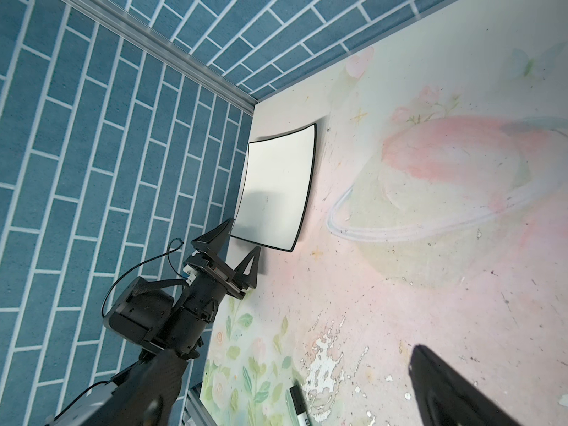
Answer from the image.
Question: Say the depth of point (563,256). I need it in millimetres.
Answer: around 198mm

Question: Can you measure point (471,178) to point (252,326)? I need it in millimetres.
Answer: around 427mm

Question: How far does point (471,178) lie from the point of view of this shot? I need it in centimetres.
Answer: around 25.9cm

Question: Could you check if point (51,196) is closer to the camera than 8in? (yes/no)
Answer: no

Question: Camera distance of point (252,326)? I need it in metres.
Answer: around 0.478m

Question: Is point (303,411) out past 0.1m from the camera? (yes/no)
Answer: yes

